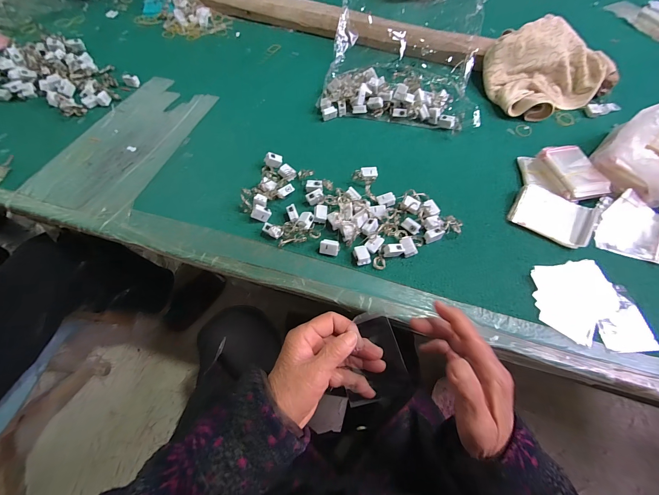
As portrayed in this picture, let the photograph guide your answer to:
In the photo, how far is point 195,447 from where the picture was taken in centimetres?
23.0

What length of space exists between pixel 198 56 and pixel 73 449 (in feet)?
3.658

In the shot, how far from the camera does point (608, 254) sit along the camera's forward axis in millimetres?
426

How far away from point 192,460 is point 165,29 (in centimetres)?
91.4

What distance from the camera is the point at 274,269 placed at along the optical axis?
1.344 feet

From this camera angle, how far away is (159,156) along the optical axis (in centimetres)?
51.0

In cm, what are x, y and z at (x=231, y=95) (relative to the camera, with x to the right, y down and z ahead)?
(-20.9, -32.4, 59.3)

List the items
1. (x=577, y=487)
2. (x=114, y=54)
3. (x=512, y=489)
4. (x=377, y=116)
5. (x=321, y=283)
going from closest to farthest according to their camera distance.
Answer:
1. (x=512, y=489)
2. (x=321, y=283)
3. (x=377, y=116)
4. (x=114, y=54)
5. (x=577, y=487)

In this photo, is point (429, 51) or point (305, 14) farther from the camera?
point (305, 14)

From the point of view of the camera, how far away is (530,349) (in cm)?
36.4

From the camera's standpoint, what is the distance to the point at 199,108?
56.7cm

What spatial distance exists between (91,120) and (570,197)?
89.0 centimetres

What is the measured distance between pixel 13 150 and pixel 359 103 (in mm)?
665

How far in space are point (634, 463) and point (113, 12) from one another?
186.5 cm

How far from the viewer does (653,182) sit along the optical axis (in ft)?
1.416

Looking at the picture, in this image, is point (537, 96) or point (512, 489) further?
point (537, 96)

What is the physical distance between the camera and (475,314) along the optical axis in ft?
1.252

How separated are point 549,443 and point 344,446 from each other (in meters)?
0.781

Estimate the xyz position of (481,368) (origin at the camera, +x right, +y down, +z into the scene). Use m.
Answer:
(0.137, 0.109, 0.250)

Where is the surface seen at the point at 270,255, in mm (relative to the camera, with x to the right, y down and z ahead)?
(-88, 12, 419)

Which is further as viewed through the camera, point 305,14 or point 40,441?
point 40,441

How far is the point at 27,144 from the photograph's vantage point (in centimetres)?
51.8

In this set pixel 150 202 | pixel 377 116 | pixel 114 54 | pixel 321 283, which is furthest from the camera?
pixel 114 54
